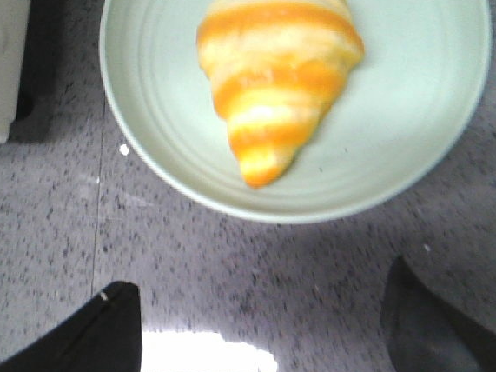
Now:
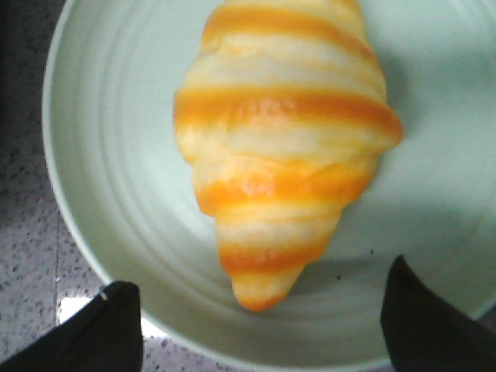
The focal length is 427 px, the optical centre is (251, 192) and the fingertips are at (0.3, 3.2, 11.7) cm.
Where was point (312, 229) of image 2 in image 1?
[299, 113]
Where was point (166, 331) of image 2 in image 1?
[190, 194]
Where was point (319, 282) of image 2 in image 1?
[306, 171]
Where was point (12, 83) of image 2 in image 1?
[69, 33]
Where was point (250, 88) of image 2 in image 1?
[255, 4]
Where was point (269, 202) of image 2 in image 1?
[268, 88]
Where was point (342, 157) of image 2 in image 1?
[320, 54]
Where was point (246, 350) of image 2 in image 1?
[250, 209]
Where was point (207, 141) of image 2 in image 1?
[223, 47]
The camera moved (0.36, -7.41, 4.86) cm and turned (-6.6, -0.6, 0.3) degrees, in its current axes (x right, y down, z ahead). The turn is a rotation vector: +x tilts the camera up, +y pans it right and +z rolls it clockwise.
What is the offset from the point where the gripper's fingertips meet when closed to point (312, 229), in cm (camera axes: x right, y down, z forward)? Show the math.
Same point in image 1: (299, 113)
Lens distortion: small
With the camera's turn undone = (299, 113) rotated by (6.6, 0.6, -0.3) degrees = (304, 60)
Disparity in y = 60 - 229 = -169 px
Pixels from centre = 60 - 192 = -132 px
Depth = (focal length * move down - pixels from centre * move ahead) / disparity = (427 * (-7.41) - (-132) * 4.86) / (-169) = (-3164.07 - (-641.52)) / (-169) = -2522.55 / (-169) = 14.9 cm
Right of the camera = (x - centre x) * depth / focal length = (312 - 251) * 14.9 / 427 = 2.1 cm
Down from the camera = (y - centre y) * depth / focal length = (229 - 192) * 14.9 / 427 = 1.3 cm
From the fingertips = (right, down, depth) - fingertips = (2.1, 1.3, 14.9) - (0.3, 3.2, 11.7) = (1.8, -1.9, 3.2) cm
If I closed now, would that point be between the fingertips? no
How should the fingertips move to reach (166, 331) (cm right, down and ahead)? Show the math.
Same point in image 1: (190, 194)
Lens distortion: small
With the camera's turn undone = (190, 194) rotated by (6.6, 0.6, -0.3) degrees = (194, 145)
Disparity in y = 145 - 331 = -186 px
Pixels from centre = 145 - 192 = -47 px
Depth = (focal length * move down - pixels from centre * move ahead) / disparity = (427 * (-7.41) - (-47) * 4.86) / (-186) = (-3164.07 - (-228.42)) / (-186) = -2935.65 / (-186) = 15.8 cm
Right of the camera = (x - centre x) * depth / focal length = (166 - 251) * 15.8 / 427 = -3.1 cm
Down from the camera = (y - centre y) * depth / focal length = (331 - 192) * 15.8 / 427 = 5.1 cm
From the fingertips = (right, down, depth) - fingertips = (-3.1, 5.1, 15.8) - (0.3, 3.2, 11.7) = (-3.4, 1.9, 4.1) cm
If I closed now, would that point be between the fingertips? no
